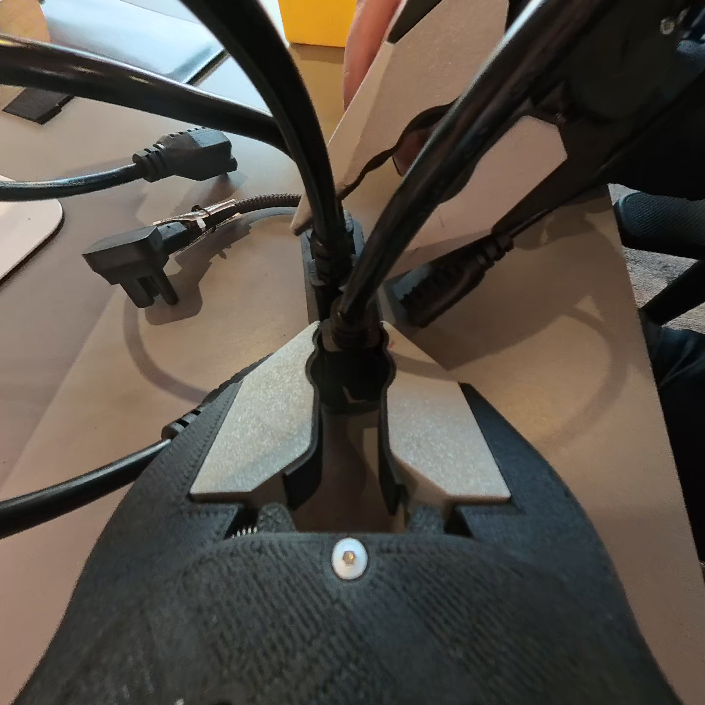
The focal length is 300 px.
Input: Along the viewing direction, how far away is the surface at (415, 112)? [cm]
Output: 9.9 centimetres.
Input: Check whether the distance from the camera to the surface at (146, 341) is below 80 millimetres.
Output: No.
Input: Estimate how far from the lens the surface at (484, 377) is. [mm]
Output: 174 millimetres.
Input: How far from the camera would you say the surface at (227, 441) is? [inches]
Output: 2.9 inches.
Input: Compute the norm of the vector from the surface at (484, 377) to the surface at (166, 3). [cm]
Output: 54.1 centimetres.
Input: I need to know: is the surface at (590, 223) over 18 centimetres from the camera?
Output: Yes.
